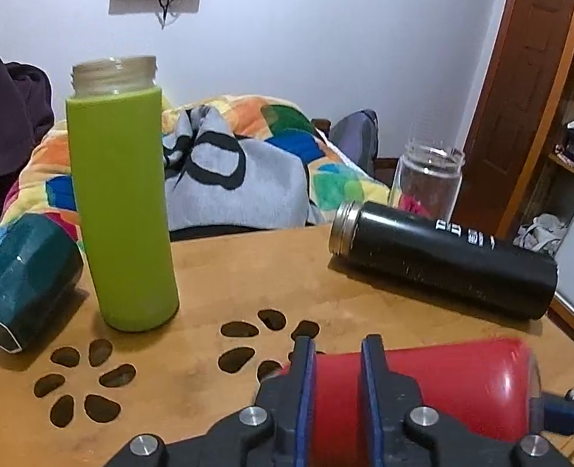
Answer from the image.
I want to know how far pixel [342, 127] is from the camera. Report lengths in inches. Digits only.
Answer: 73.2
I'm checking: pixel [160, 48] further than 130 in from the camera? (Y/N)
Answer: N
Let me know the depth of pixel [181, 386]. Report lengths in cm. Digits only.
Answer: 20.5
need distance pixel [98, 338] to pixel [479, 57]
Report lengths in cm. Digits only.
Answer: 269.6
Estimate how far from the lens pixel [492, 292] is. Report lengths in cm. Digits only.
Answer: 26.9
